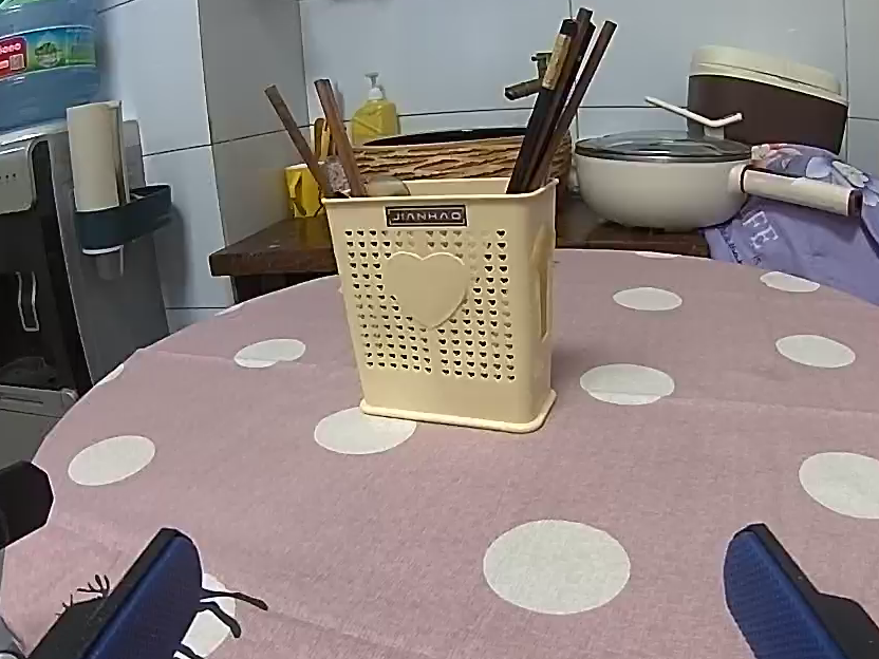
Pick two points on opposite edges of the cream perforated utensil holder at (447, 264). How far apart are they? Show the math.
True size ≈ 13.8 cm
Edge pixels: (344, 303), (549, 304)
Size in pixels = √((549 − 344)² + (304 − 303)²) = 205 px
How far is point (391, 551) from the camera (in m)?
0.322
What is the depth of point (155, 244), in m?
1.135
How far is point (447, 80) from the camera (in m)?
1.314
